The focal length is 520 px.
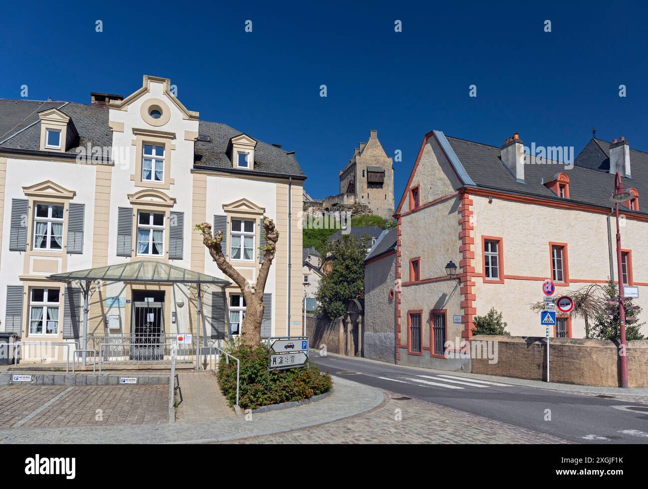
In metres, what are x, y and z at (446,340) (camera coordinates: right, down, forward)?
(5.43, 4.27, 22.86)

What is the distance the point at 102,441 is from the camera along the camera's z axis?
7887 millimetres

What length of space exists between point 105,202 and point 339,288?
24.2 meters

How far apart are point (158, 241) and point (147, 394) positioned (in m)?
7.93

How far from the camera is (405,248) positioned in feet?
90.1

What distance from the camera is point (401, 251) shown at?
28.0 m

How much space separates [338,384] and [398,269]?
13.6 m

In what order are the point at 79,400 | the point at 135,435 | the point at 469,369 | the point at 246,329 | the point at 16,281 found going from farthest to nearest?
the point at 469,369 > the point at 16,281 > the point at 246,329 > the point at 79,400 > the point at 135,435

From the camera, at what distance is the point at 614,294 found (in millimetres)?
21516

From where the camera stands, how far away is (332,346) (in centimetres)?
3988

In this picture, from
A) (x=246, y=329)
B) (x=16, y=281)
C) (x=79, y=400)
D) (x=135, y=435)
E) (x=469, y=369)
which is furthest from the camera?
(x=469, y=369)

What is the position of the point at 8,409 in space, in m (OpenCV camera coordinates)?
(-6.38, 3.35, 10.43)

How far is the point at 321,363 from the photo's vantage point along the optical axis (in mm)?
26266

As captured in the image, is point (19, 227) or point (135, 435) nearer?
point (135, 435)

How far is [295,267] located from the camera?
69.0 ft

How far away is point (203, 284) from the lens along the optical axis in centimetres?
1898

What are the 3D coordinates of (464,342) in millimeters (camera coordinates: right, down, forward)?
(5835, 4049, 21359)

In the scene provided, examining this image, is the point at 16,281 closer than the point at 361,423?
No

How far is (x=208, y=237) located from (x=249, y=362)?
4.51 meters

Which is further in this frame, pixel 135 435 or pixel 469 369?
pixel 469 369

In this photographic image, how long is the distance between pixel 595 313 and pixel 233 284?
14.6 m

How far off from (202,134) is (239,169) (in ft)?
12.6

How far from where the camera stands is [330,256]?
59250mm
